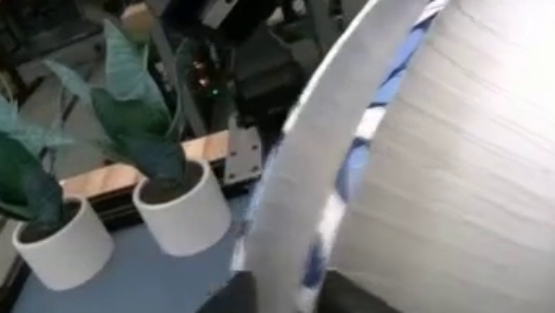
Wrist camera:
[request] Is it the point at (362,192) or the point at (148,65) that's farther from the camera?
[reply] The point at (148,65)
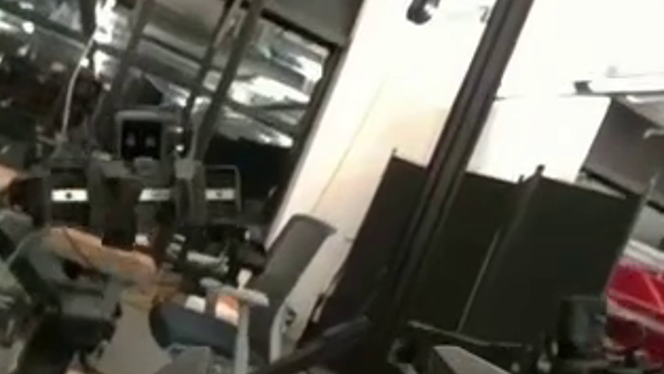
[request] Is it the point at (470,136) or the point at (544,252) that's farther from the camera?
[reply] The point at (544,252)
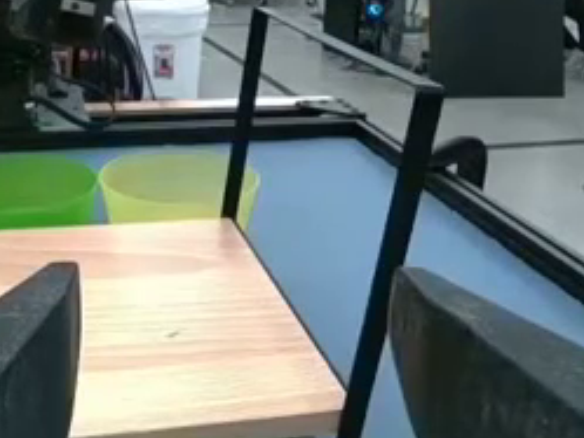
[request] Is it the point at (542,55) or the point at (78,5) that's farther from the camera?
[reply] The point at (542,55)
